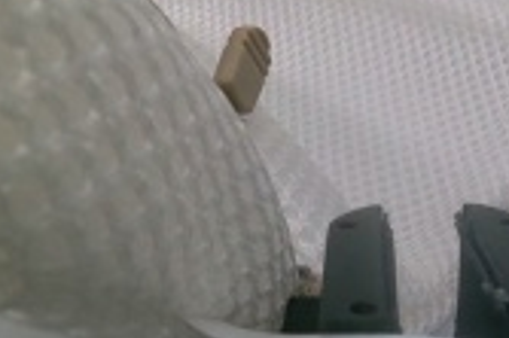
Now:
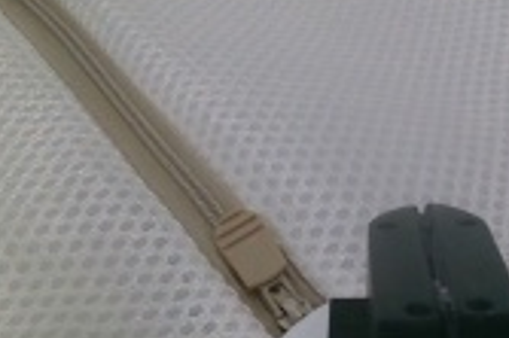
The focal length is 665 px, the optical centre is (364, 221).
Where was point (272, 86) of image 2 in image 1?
out of view
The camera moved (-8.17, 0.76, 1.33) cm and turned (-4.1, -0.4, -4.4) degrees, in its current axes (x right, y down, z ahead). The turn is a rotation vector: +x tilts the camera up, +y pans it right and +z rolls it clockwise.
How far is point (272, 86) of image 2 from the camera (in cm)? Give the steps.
Match in image 1: out of view, so can't triangulate
Depth ≈ 17.0 cm
